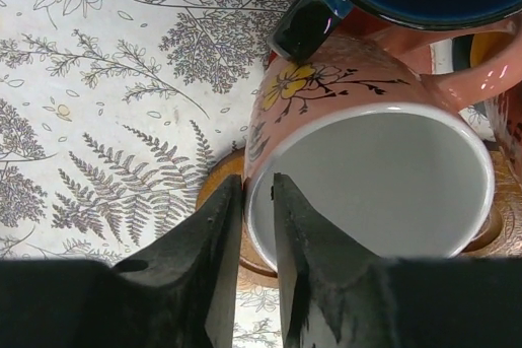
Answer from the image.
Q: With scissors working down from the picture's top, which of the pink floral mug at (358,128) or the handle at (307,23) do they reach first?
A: The handle.
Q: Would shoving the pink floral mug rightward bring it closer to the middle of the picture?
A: No.
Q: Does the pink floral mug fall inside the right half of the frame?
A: Yes.
